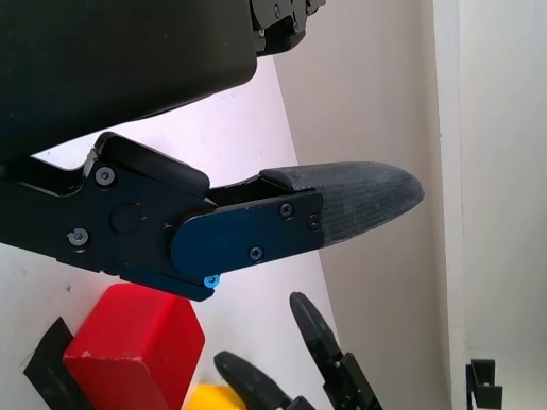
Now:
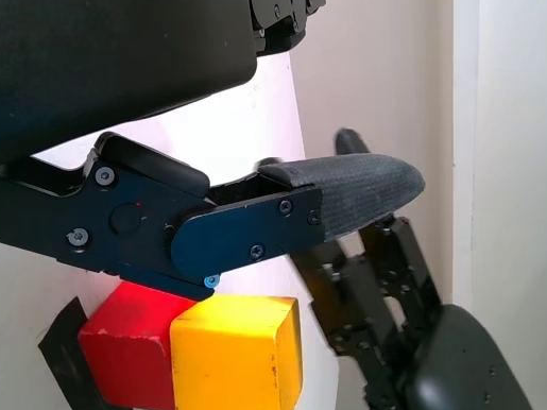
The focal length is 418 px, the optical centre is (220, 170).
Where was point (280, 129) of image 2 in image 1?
[270, 111]
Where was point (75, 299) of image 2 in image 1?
[59, 319]
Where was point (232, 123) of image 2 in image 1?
[216, 114]
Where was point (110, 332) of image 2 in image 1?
[94, 355]
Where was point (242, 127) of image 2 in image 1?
[228, 117]
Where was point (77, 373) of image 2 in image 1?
[67, 392]
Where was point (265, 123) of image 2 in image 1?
[252, 109]
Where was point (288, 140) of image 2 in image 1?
[278, 122]
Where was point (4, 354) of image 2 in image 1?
out of view
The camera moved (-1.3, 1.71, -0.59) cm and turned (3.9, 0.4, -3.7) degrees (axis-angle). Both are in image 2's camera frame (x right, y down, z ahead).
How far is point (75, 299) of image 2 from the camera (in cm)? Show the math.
Match in image 1: (59, 319)
Lens distortion: small
With the camera's turn undone = (59, 319) rotated by (-3.9, -0.4, 3.7) degrees = (41, 341)
Disparity in y = 341 - 299 = 42 px
Pixels from centre = 341 - 170 = 171 px
Depth = (focal length × move down - pixels from centre × move ahead) / disparity = (418 × 1.71 - 171 × (-0.59)) / 42 = (714.78 - (-100.89)) / 42 = 815.67 / 42 = 19.4 cm
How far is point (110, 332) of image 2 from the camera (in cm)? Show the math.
Match in image 1: (94, 355)
Lens distortion: small
With the camera's turn undone = (94, 355) rotated by (-3.9, -0.4, 3.7) degrees = (74, 382)
Disparity in y = 382 - 332 = 50 px
Pixels from centre = 382 - 170 = 212 px
Depth = (focal length × move down - pixels from centre × move ahead) / disparity = (418 × 1.71 - 212 × (-0.59)) / 50 = (714.78 - (-125.08)) / 50 = 839.86 / 50 = 16.8 cm
